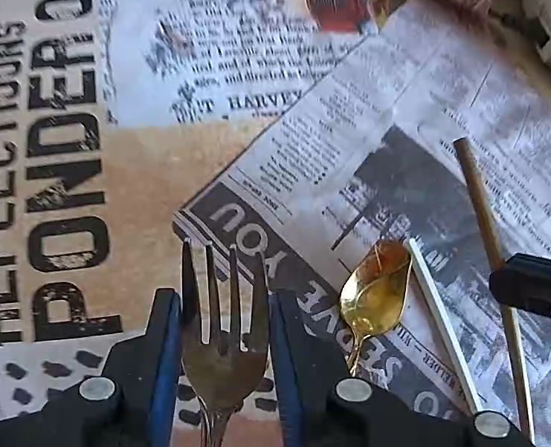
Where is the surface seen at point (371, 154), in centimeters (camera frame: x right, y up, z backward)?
(5.7, 4.0, -26.4)

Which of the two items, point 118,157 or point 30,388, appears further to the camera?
point 118,157

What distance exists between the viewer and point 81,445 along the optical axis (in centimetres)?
6.4

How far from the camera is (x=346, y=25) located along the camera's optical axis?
31.4 centimetres

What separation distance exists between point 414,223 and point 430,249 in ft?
0.056

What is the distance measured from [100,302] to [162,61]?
0.150 m

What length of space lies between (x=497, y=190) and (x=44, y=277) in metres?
0.271

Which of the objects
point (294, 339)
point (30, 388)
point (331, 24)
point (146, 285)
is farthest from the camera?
point (331, 24)

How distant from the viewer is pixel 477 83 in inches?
12.82

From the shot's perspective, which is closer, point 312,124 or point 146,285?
point 146,285

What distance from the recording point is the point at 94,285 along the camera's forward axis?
19.6 cm

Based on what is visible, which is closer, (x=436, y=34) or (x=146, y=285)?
(x=146, y=285)

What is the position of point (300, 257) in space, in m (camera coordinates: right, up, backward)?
(0.012, -0.017, -0.228)

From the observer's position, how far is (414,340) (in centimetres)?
22.2

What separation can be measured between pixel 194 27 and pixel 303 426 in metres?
0.268

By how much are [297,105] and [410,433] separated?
0.226 m

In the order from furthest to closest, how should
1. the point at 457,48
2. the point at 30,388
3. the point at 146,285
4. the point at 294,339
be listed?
the point at 457,48
the point at 146,285
the point at 30,388
the point at 294,339

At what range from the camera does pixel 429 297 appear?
23.2 cm

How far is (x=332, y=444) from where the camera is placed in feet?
0.242

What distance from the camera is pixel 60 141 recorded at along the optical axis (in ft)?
0.727

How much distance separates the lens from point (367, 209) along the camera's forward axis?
246 mm

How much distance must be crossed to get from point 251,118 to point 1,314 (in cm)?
17.0

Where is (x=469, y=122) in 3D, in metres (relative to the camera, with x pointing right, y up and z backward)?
(0.140, 0.069, -0.300)
